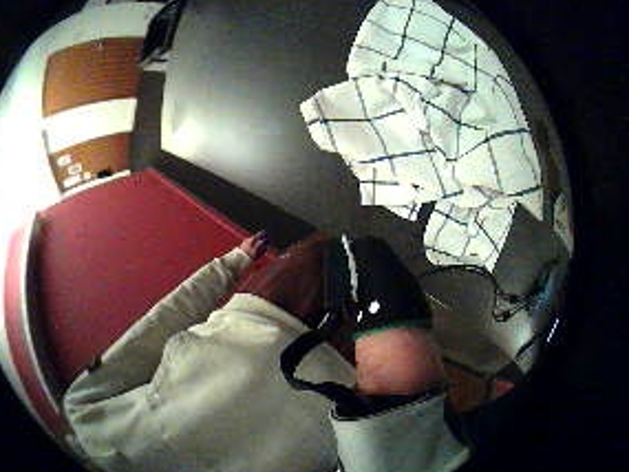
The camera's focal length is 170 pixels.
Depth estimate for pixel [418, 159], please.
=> 208 mm
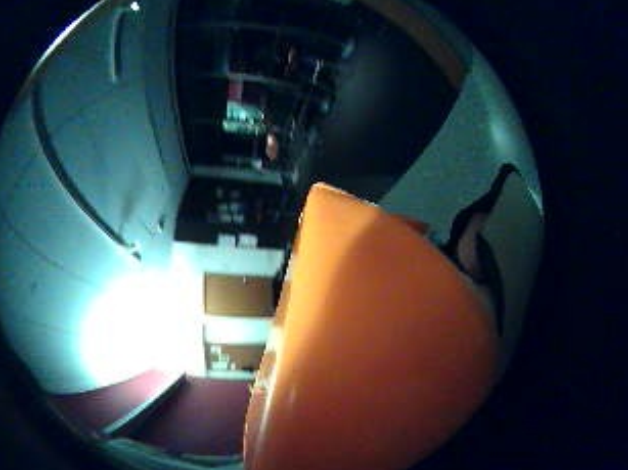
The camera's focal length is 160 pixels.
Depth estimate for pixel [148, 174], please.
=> 1460 mm
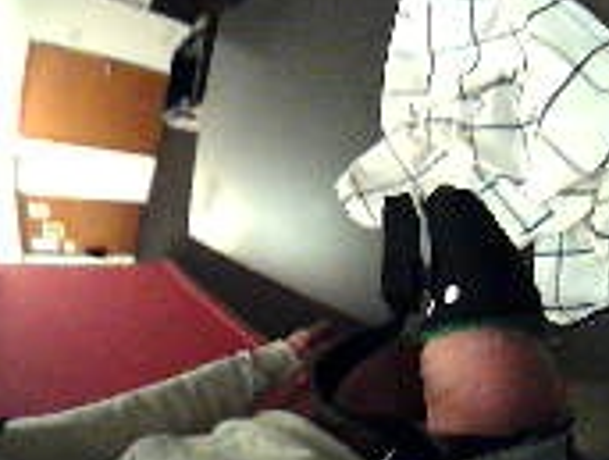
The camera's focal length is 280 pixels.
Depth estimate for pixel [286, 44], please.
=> 454 mm
